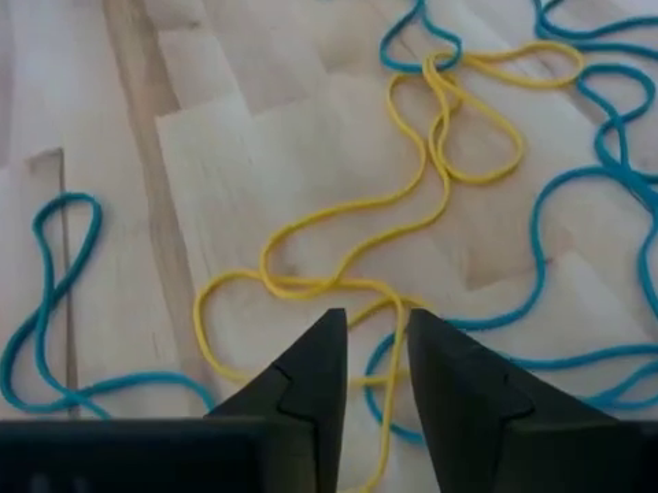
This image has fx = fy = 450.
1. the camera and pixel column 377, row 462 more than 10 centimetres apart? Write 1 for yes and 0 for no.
1
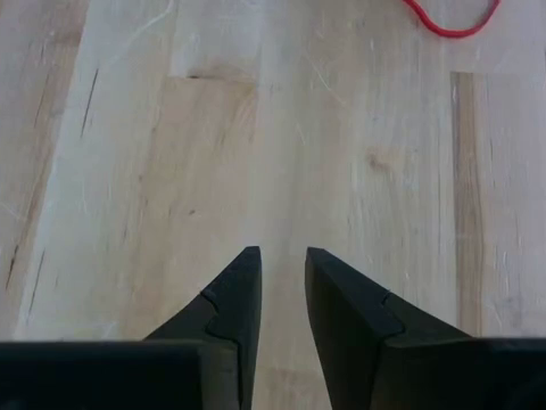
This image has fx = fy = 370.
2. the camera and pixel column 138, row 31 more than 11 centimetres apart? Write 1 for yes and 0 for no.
1
